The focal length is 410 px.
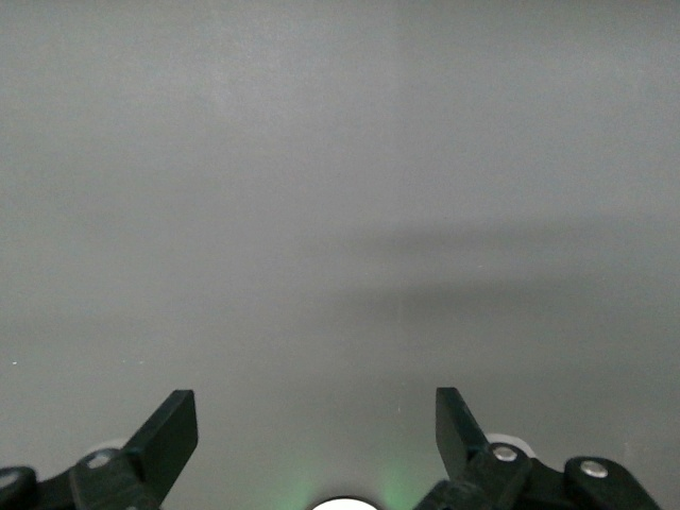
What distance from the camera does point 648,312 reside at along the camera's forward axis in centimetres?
57.4

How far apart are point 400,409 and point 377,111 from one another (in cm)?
42.6

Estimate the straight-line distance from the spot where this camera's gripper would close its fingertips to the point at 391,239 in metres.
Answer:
0.397

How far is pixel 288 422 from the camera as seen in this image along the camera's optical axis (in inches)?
24.68

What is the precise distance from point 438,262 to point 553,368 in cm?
24.1

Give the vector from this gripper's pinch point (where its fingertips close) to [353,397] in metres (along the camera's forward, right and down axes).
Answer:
(0.450, 0.025, 0.144)

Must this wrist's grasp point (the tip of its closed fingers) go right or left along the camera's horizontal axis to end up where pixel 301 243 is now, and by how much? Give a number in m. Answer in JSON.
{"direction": "left", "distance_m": 0.045}

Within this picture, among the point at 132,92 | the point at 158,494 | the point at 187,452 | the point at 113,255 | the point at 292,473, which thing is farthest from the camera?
the point at 292,473

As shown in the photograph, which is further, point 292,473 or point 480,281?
point 292,473

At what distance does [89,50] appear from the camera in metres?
0.480

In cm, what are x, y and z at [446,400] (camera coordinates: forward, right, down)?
(13.7, 3.5, 4.7)

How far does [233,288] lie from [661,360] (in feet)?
2.052

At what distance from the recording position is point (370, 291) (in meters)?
0.565

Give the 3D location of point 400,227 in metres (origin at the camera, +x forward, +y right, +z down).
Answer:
(0.540, 0.074, -0.041)

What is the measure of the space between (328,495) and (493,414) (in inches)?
11.67

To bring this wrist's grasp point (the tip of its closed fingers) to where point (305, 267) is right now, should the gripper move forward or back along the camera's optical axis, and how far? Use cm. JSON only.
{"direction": "forward", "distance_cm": 39.2}

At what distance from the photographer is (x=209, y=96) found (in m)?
0.494

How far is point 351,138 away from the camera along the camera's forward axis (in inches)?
20.02

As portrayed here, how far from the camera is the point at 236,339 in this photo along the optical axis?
0.587m

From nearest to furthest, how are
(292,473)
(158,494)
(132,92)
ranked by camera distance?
(158,494) → (132,92) → (292,473)

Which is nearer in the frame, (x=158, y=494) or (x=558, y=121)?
(x=158, y=494)

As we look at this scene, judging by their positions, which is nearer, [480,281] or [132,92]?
[132,92]

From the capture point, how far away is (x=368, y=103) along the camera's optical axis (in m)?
0.496

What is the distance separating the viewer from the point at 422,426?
2.060 feet

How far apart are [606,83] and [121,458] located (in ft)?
1.953

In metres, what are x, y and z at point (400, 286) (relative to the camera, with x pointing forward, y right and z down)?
(0.563, 0.077, 0.037)

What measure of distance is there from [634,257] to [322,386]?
1.537 ft
